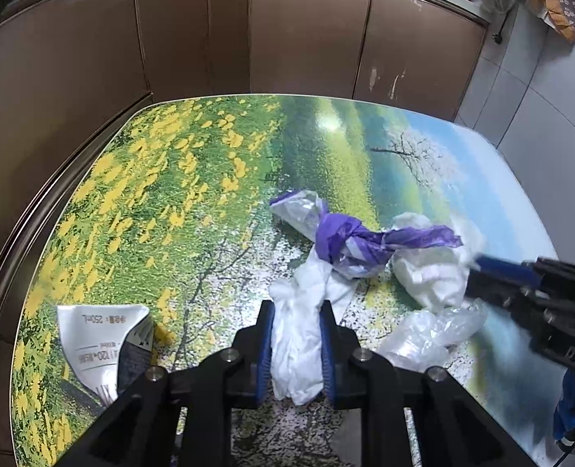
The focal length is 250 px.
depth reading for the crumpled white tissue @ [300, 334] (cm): 10.4
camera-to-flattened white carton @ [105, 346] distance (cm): 8.7
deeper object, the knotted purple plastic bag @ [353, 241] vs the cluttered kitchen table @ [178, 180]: cluttered kitchen table
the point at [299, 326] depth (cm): 10.6
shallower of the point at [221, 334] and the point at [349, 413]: point at [349, 413]
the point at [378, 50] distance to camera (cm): 70.6
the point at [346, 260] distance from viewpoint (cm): 13.5
